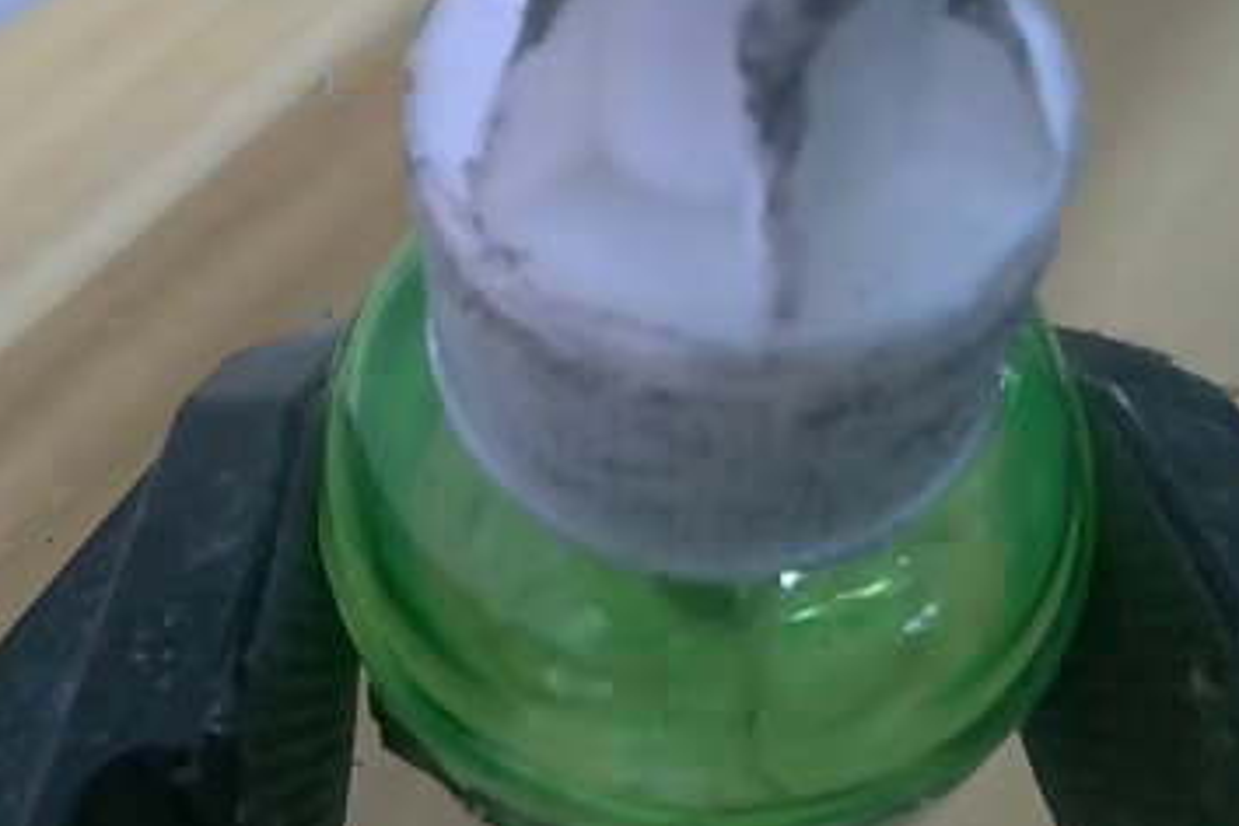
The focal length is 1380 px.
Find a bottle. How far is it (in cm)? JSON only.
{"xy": [708, 481], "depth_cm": 5.6}
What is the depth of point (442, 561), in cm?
6.5
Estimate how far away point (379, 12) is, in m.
0.261
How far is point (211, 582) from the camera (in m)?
0.064
